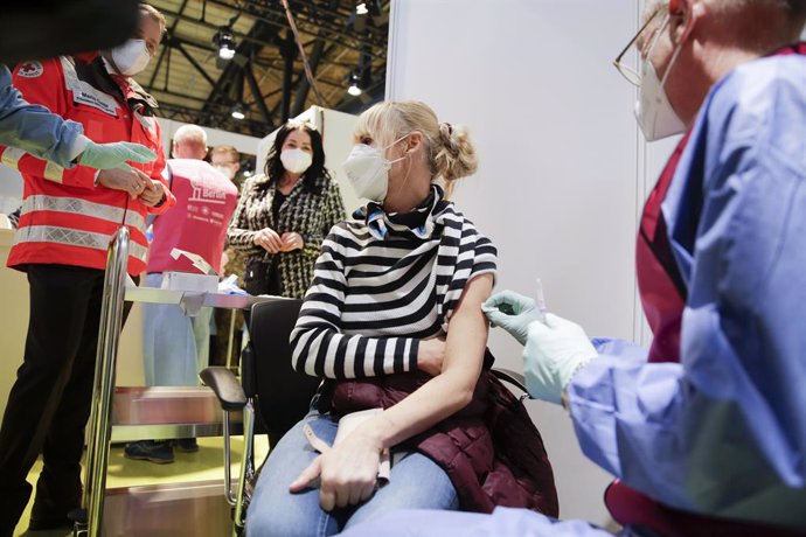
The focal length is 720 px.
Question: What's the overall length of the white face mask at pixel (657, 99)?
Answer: Judging from the image, the white face mask at pixel (657, 99) is about 0.158 meters long.

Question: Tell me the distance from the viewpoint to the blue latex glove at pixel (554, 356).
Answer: The estimated depth of the blue latex glove at pixel (554, 356) from the camera is 0.835 meters.

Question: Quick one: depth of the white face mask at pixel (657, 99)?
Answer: The depth of the white face mask at pixel (657, 99) is 0.895 meters.

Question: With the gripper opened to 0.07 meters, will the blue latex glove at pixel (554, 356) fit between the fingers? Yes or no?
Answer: no

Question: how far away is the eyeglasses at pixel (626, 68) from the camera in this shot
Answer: Along the camera's viewing axis, the eyeglasses at pixel (626, 68) is 0.992 meters out.

